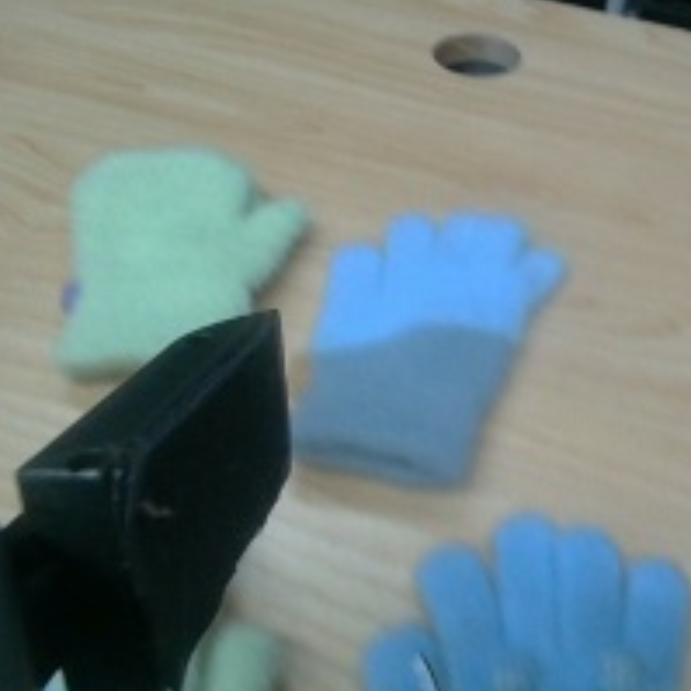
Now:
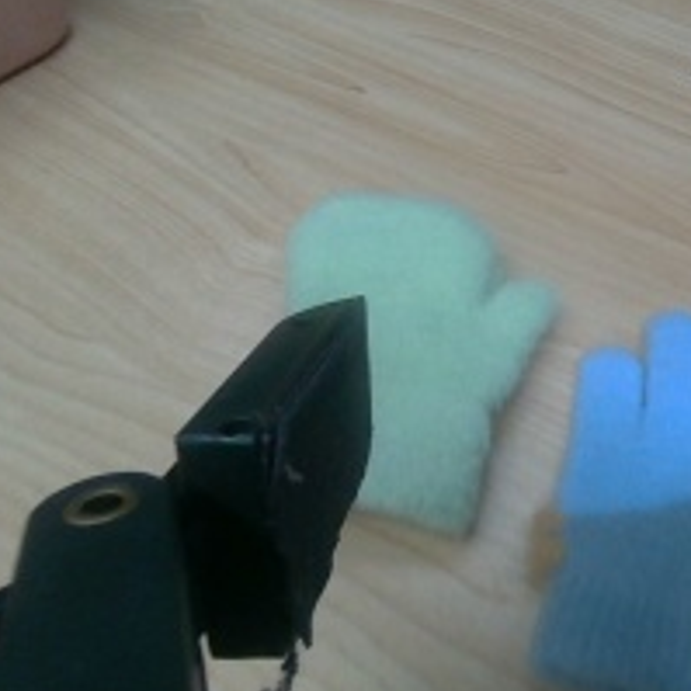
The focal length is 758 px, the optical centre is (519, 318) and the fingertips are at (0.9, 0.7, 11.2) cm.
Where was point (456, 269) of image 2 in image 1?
[220, 193]
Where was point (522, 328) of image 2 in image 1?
[280, 232]
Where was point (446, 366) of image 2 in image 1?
[212, 261]
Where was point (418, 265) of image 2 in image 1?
[186, 193]
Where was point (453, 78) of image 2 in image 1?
[224, 72]
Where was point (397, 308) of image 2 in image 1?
[166, 224]
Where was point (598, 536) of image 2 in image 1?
[340, 360]
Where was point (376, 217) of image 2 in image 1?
[148, 163]
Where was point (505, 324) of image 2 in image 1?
[264, 230]
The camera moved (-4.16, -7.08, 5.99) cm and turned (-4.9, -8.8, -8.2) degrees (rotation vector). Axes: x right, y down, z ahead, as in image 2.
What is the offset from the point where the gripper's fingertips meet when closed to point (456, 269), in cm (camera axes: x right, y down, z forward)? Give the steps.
In image 1: (220, 193)
Lens distortion: small
Corrected for the turn = (220, 193) rotated by (4.9, 8.8, 8.2) degrees = (368, 100)
Disparity in y = 100 - 269 = -169 px
Pixels from centre = 100 - 318 = -218 px
Depth = (focal length × move down - pixels from centre × move ahead) / disparity = (758 × (-7.08) - (-218) × 5.99) / (-169) = (-5366.64 - (-1305.82)) / (-169) = -4060.82 / (-169) = 24.0 cm
Right of the camera = (x - centre x) × depth / focal length = (456 - 519) × 24.0 / 758 = -2.0 cm
Down from the camera = (y - centre y) × depth / focal length = (269 - 318) × 24.0 / 758 = -1.6 cm
Offset = (right, down, depth) - fingertips = (-2.0, -1.6, 24.0) - (0.9, 0.7, 11.2) = (-2.9, -2.3, 12.8) cm
Would closing now pinch that exact spot? no
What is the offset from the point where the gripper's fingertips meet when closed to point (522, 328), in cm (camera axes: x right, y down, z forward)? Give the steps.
In image 1: (280, 232)
Lens distortion: small
Corrected for the turn = (280, 232) rotated by (4.9, 8.8, 8.2) degrees = (419, 145)
Disparity in y = 145 - 328 = -183 px
Pixels from centre = 145 - 318 = -173 px
Depth = (focal length × move down - pixels from centre × move ahead) / disparity = (758 × (-7.08) - (-173) × 5.99) / (-183) = (-5366.64 - (-1036.27)) / (-183) = -4330.37 / (-183) = 23.7 cm
Right of the camera = (x - centre x) × depth / focal length = (522 - 519) × 23.7 / 758 = 0.1 cm
Down from the camera = (y - centre y) × depth / focal length = (328 - 318) × 23.7 / 758 = 0.3 cm
Offset = (right, down, depth) - fingertips = (0.1, 0.3, 23.7) - (0.9, 0.7, 11.2) = (-0.8, -0.4, 12.5) cm
Would closing now pinch that exact spot? no
